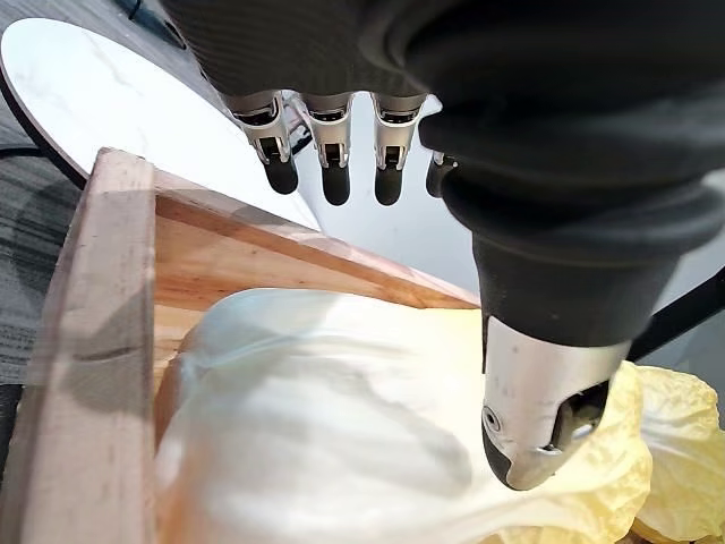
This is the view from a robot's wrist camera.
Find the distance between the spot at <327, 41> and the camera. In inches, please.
2.9 inches
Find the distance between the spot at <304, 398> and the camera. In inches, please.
3.4 inches
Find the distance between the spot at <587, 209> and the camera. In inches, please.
2.0 inches
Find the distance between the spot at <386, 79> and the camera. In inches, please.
3.7 inches
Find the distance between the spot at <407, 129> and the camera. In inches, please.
6.3 inches
